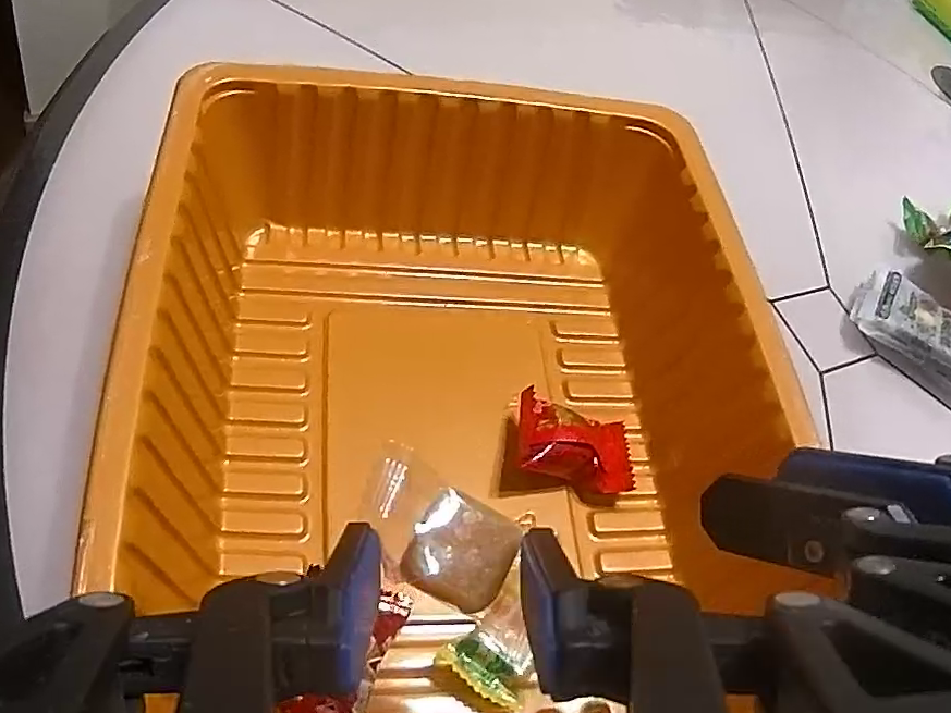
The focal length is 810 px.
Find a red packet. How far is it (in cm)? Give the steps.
Pixel: (569, 446)
Edges: (564, 479), (584, 417)
Span in pixels = sqrt((584 - 564)^2 + (479 - 417)^2) = 65 px
Physical span: about 2.3 cm
Depth = focal length * physical span / span in pixels = 810 * 2.3 / 65 = 28.7 cm
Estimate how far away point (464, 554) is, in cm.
14.8
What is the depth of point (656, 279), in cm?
32.8
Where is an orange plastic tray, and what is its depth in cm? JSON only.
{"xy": [363, 259], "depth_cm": 34.2}
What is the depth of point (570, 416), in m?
0.286
